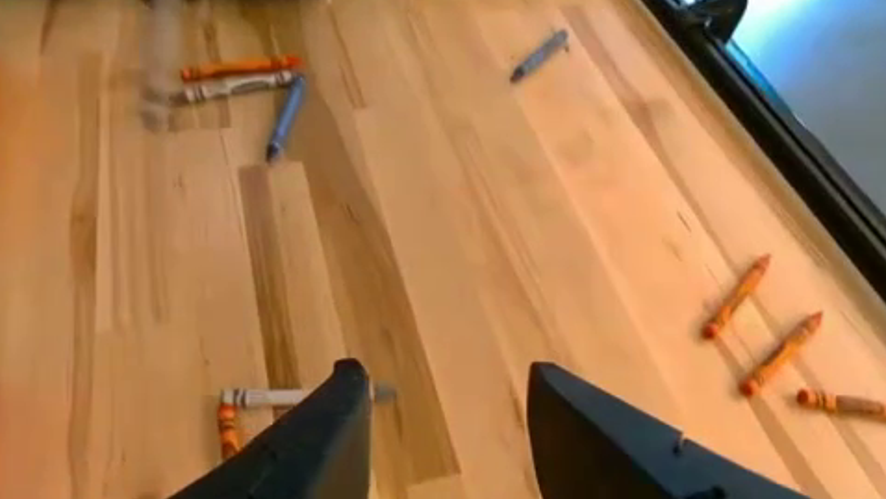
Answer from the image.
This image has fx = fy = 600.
From the camera's view, is it untrue that the blue crayon at (293, 99) is not to the left of the orange crayon at (809, 327)?
Answer:
Yes
After the wrist spins the camera half a turn around its viewing axis, where would the blue crayon at (293, 99) be relative to the orange crayon at (809, 327): right or left?
Answer:
Right
